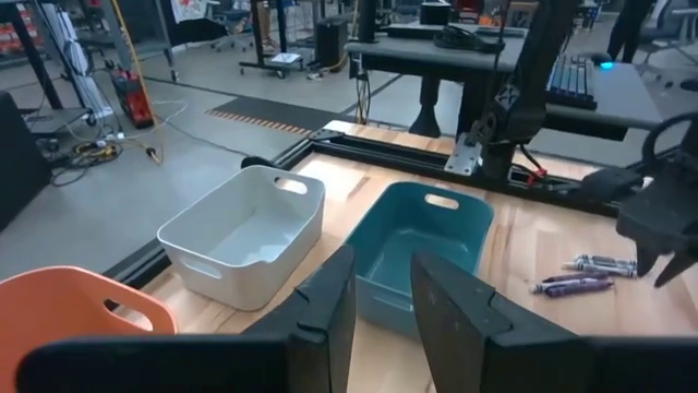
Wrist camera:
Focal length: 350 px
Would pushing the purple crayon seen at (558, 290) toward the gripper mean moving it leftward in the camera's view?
Yes.
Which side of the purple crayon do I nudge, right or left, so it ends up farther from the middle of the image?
Left.
